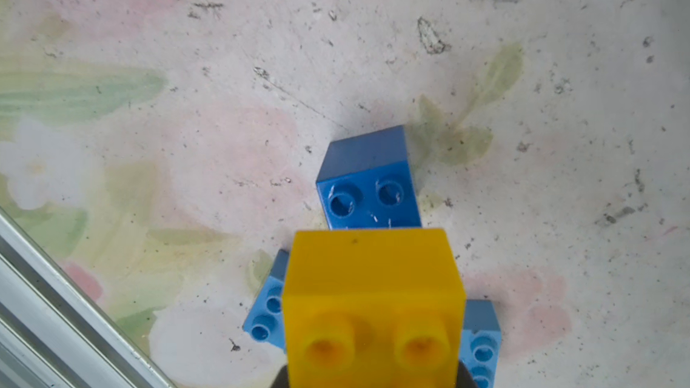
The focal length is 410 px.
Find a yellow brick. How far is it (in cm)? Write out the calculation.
Position in the image: (373, 296)
Edges: (290, 378), (455, 378)
Size in the image = 455 - 290 = 165 px
Real size: about 3.1 cm
Depth = focal length * real size / size in the image = 410 * 3.1 / 165 = 7.7 cm
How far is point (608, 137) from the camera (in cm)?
16.6
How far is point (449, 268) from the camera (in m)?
0.08
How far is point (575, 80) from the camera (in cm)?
15.9
